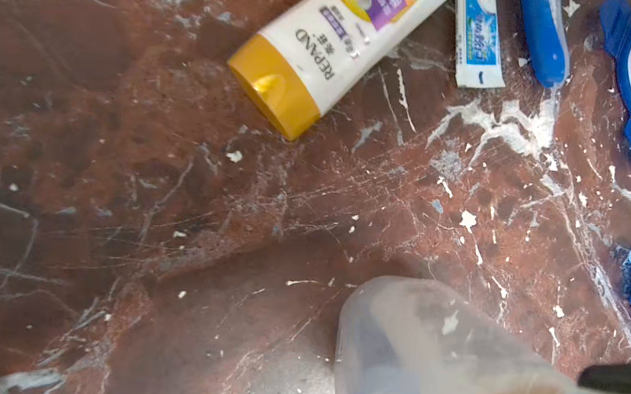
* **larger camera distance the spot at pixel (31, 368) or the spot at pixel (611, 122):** the spot at pixel (611, 122)
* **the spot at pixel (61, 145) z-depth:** 19.2 centimeters
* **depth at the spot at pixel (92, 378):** 18.6 centimeters
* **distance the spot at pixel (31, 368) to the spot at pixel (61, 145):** 8.9 centimeters
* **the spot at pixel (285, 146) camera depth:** 20.5 centimeters
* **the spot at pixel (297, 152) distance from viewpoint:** 20.5 centimeters
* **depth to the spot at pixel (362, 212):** 20.7 centimeters
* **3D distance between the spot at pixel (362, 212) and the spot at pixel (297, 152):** 4.3 centimeters
